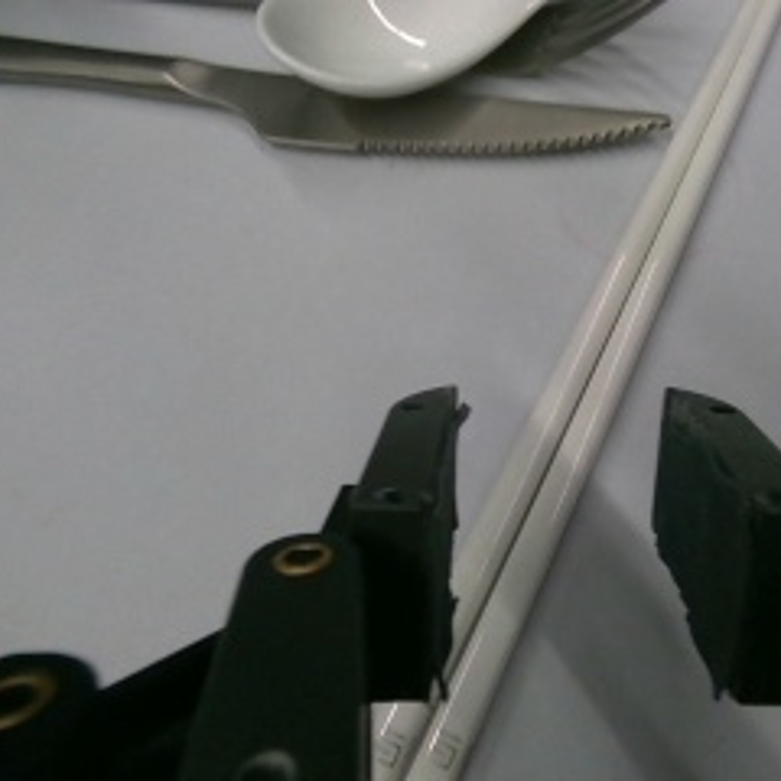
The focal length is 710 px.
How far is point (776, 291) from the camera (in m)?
0.14
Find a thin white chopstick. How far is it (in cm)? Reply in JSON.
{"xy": [479, 668], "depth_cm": 11.9}
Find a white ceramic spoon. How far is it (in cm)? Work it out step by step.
Position in the image: (366, 47)
Opposite edges: (268, 48), (496, 48)
Apparent size = 496 - 268 = 228 px
Physical size ≈ 5.0 cm
Depth = focal length · physical size / apparent size = 710 · 5.0 / 228 = 15.6 cm
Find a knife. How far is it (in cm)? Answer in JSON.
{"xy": [434, 122], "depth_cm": 16.7}
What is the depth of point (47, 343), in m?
0.16
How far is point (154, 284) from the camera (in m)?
0.16
